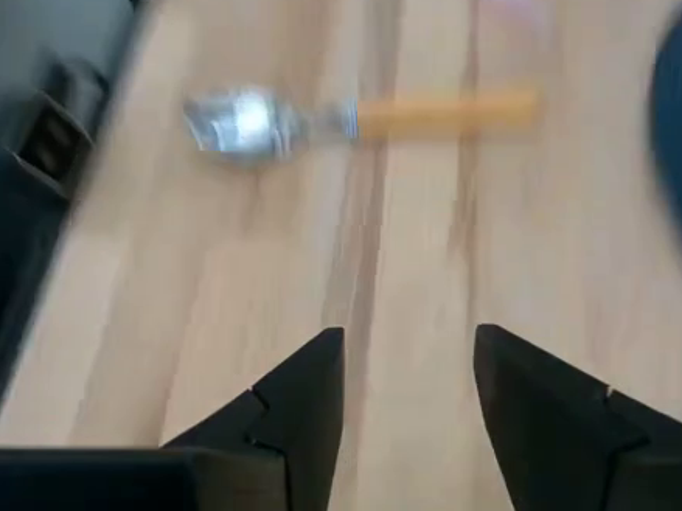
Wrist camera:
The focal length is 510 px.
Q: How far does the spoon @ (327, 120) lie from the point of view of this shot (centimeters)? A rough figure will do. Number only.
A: 29
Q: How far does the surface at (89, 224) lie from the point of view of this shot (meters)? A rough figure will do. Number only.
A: 0.30
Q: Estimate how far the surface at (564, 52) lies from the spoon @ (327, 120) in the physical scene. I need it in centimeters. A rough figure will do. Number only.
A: 14
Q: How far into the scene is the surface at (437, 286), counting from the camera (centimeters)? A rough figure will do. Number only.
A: 23
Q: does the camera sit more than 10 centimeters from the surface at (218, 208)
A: yes
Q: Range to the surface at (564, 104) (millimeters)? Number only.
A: 258
